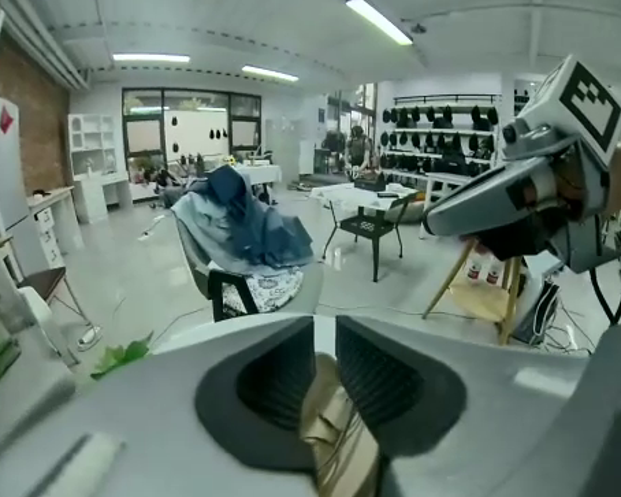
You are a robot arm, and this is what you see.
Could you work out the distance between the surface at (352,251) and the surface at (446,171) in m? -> 1.64 metres
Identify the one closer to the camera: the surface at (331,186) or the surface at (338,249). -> the surface at (331,186)
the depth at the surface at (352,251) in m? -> 2.02 metres
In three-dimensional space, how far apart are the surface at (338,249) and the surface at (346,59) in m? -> 3.55 metres
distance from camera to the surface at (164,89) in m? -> 3.07 metres
